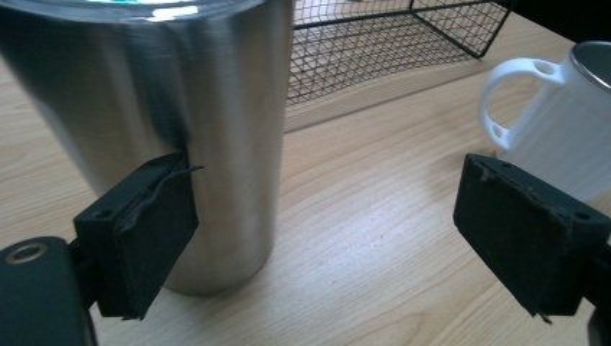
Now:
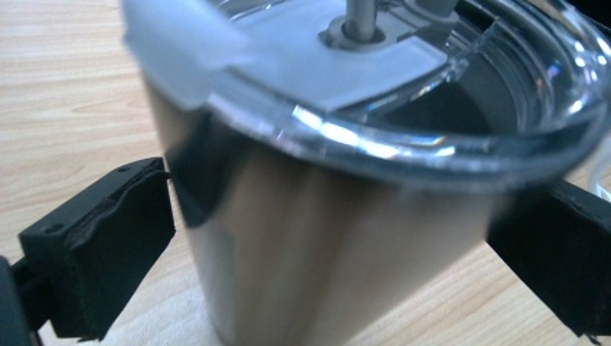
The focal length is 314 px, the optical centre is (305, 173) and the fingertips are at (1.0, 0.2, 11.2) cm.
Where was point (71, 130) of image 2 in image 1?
[14, 124]
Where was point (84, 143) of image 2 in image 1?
[28, 133]
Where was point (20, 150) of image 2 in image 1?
out of view
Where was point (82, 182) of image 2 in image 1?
[25, 166]
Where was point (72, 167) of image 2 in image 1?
[15, 155]
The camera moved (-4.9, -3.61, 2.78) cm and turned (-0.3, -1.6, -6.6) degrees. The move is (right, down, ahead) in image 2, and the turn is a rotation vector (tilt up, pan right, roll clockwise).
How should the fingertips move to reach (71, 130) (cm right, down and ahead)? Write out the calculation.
Same point in image 1: (14, 124)
Lens distortion: small
With the camera's turn undone = (14, 124) rotated by (0.3, 1.6, 6.6) degrees = (37, 92)
Disparity in y = 92 - 130 = -38 px
Pixels from centre = 92 - 173 = -81 px
Depth = (focal length * move down - pixels from centre * move ahead) / disparity = (314 * (-3.61) - (-81) * 2.78) / (-38) = (-1133.54 - (-225.18)) / (-38) = -908.36 / (-38) = 23.9 cm
Right of the camera ≈ -18.1 cm
Down from the camera ≈ -3.3 cm
From the fingertips = (right, down, depth) - fingertips = (-18.1, -3.3, 23.9) - (1.0, 0.2, 11.2) = (-19.1, -3.5, 12.7) cm
If I closed now, would that point be between the fingertips? no
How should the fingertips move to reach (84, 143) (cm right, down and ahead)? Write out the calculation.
Same point in image 1: (28, 133)
Lens distortion: small
With the camera's turn undone = (28, 133) rotated by (0.3, 1.6, 6.6) degrees = (49, 102)
Disparity in y = 102 - 143 = -41 px
Pixels from centre = 102 - 173 = -71 px
Depth = (focal length * move down - pixels from centre * move ahead) / disparity = (314 * (-3.61) - (-71) * 2.78) / (-41) = (-1133.54 - (-197.38)) / (-41) = -936.16 / (-41) = 22.8 cm
Right of the camera ≈ -16.3 cm
Down from the camera ≈ -2.2 cm
From the fingertips = (right, down, depth) - fingertips = (-16.3, -2.2, 22.8) - (1.0, 0.2, 11.2) = (-17.3, -2.4, 11.6) cm
If I closed now, would that point be between the fingertips? no
